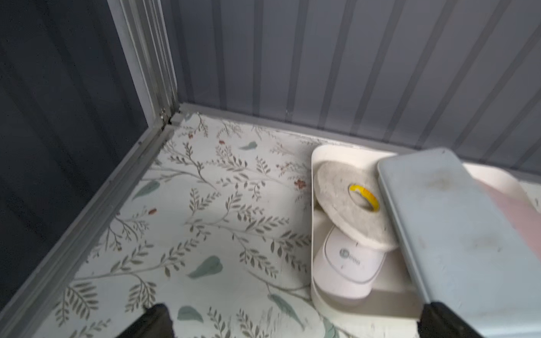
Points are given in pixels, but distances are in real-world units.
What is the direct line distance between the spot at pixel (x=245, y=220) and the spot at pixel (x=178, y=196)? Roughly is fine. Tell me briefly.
About 8 centimeters apart.
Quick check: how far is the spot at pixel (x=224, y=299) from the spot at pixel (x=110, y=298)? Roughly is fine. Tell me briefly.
~9 centimeters
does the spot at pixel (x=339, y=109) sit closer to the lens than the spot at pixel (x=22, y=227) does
nope
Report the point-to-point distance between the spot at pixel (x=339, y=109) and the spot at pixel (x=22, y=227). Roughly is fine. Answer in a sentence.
I'd say 40 centimeters.
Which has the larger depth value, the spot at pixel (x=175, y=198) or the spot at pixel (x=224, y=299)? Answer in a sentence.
I'd go with the spot at pixel (x=175, y=198).
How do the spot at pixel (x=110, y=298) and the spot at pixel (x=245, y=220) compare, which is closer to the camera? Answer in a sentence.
The closer one is the spot at pixel (x=110, y=298).
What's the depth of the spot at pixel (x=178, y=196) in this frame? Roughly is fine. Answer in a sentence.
The spot at pixel (x=178, y=196) sits about 30 centimeters away.
